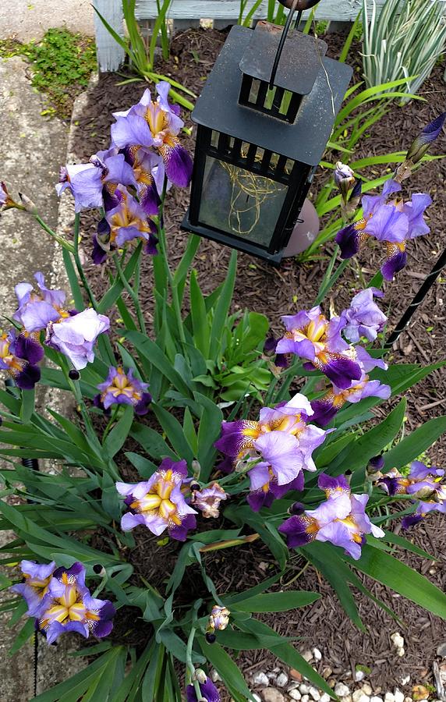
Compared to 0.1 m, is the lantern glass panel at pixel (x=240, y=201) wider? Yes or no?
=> No.
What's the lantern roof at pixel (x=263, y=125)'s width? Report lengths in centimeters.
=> 14 cm.
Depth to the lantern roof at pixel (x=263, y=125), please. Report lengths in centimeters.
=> 89 cm.
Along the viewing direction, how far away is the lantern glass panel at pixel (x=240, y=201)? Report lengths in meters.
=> 1.05 m.
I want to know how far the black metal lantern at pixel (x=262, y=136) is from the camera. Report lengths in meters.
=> 0.88 m.
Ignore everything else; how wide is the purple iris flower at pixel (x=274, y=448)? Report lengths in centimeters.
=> 9 cm.
